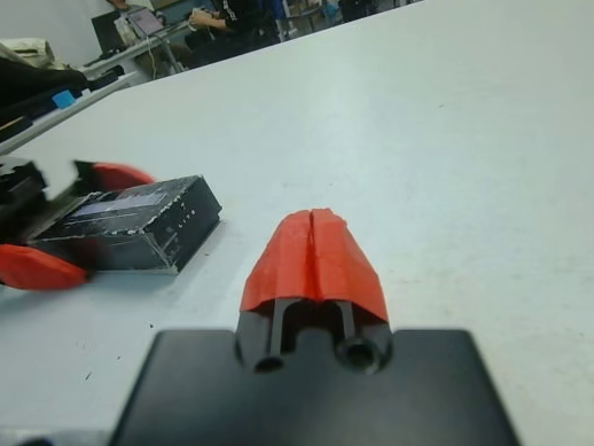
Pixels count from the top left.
Figure out whether point (37, 141) or point (232, 200) is nearer the camera. Answer: point (232, 200)
Figure out whether point (244, 170) or point (350, 92) is nearer the camera. Answer: point (244, 170)
Figure out whether point (64, 78) or point (181, 87) is nearer the camera. Answer: point (181, 87)
i need the depth for point (174, 56)
No need to be exact. Say it as you would aloud. Answer: three thousand ninety-two millimetres
How far apart are point (174, 56) and point (37, 141) in real space, point to point? No need to be exact. Say it as you would aloud. Answer: two thousand seven hundred thirty-four millimetres
